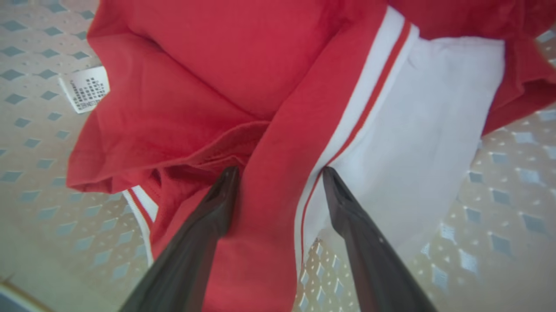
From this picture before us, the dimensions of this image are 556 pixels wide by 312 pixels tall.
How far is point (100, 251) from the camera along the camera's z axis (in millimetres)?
126

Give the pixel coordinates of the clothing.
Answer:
(208,65)

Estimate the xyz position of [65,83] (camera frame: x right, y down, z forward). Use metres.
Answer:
(-0.147, -0.056, 0.135)

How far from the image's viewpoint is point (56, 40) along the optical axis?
0.118 m

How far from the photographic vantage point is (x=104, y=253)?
12.7 centimetres

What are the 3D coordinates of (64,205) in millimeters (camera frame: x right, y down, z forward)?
(-137, 25, 125)

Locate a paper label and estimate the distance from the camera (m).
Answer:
(84, 88), 0.146 m

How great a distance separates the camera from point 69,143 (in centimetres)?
14.3

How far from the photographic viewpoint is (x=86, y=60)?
13.9 centimetres

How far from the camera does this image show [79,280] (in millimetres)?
112

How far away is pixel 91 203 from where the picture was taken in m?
0.137

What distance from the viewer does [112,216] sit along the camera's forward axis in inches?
5.56

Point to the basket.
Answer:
[44, 152]

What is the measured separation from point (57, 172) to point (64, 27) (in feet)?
0.300
